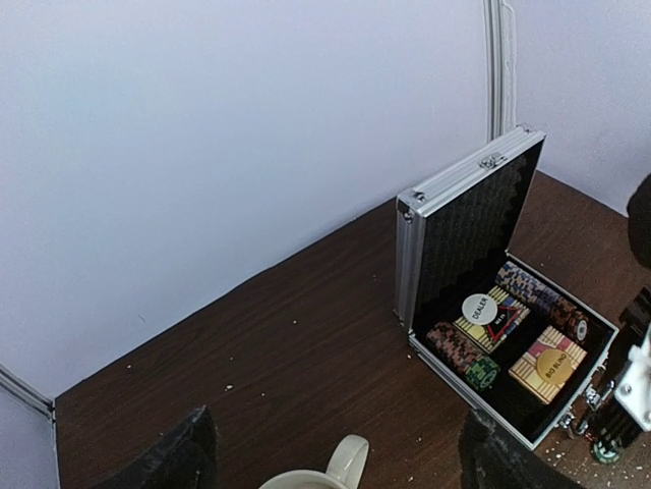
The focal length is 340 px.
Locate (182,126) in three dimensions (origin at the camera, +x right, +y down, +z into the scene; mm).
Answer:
(-209, -176, 417)

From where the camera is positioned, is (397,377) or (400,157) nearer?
(397,377)

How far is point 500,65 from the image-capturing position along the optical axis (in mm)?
643

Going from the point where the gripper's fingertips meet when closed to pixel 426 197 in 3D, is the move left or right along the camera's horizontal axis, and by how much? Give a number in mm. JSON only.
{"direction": "right", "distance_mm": 73}

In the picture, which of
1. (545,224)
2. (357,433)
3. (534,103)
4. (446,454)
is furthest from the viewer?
(534,103)

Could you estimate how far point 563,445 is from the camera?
288mm

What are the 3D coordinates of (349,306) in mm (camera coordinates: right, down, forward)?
(22, 77, 509)

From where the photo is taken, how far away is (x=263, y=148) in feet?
1.646

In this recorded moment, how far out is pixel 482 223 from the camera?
38.2cm

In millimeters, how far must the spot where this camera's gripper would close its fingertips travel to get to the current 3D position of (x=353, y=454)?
185

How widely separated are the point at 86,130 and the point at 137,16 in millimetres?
159

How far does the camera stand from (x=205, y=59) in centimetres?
38.5

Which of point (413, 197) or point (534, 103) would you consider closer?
point (413, 197)

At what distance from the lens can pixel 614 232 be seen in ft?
1.578

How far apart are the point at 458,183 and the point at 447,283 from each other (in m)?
0.189

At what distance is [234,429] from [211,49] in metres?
0.503

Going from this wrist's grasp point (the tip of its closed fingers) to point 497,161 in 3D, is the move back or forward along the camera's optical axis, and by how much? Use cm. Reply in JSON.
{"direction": "forward", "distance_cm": 19.1}

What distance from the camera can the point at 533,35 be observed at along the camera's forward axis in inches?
21.17

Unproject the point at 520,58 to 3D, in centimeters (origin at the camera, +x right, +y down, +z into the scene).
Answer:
(41.6, -43.9, 60.4)

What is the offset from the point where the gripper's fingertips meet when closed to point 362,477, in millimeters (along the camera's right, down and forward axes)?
(30, 194, 233)

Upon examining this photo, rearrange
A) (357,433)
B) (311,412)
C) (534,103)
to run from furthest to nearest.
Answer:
(534,103) > (311,412) > (357,433)

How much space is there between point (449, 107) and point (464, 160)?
0.453m

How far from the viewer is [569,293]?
0.390 m

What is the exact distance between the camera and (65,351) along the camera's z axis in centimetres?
46.2

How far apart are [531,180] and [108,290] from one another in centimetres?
62.8

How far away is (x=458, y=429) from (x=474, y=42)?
72.7 cm

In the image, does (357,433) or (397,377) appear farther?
(397,377)
